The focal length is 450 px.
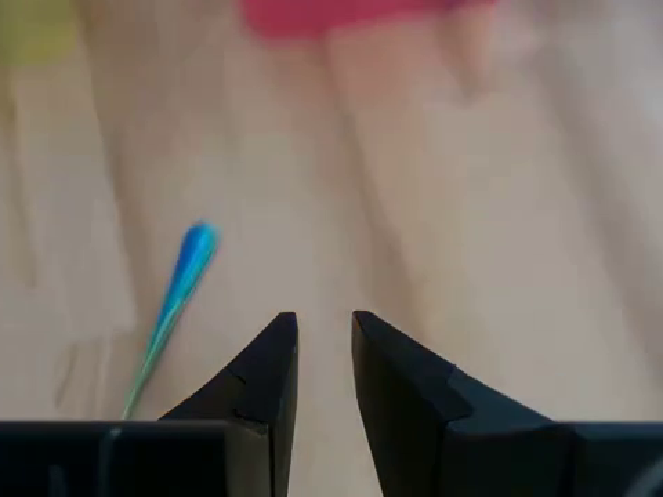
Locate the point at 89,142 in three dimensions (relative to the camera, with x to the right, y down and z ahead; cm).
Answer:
(-13.5, -5.9, 23.6)

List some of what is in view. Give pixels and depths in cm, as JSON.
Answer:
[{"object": "blue-handled fork", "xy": [169, 307], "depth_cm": 22.0}]

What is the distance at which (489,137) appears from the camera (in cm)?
26.7

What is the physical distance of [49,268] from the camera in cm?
21.7

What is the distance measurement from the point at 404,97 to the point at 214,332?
0.171 m

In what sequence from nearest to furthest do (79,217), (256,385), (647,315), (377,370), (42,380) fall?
(256,385) < (377,370) < (42,380) < (79,217) < (647,315)

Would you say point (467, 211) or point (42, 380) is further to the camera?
point (467, 211)

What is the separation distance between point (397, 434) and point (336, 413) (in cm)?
14.8

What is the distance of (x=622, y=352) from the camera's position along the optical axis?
247 millimetres

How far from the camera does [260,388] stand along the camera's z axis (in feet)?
0.216

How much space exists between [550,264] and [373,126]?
12.3 cm

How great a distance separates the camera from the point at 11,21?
24.3 centimetres

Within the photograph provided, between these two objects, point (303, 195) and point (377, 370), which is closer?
point (377, 370)

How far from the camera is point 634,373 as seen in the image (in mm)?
245

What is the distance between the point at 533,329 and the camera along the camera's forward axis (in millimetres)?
243

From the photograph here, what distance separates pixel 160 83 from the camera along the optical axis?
0.249 metres

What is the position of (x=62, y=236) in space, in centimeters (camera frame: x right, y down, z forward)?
(-14.2, -0.6, 22.2)

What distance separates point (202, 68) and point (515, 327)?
226 mm
